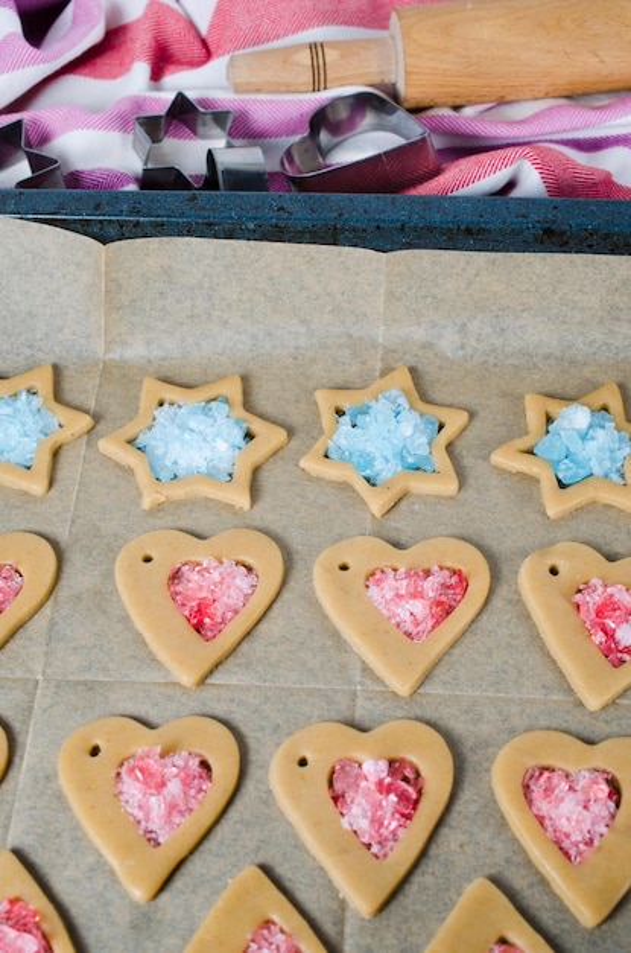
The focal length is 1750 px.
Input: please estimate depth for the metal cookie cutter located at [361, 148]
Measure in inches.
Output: 29.6
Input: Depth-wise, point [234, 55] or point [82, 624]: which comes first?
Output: point [82, 624]
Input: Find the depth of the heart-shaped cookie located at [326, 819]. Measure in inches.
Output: 23.4
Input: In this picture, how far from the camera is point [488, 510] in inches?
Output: 26.5
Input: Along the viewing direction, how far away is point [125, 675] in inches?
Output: 24.9
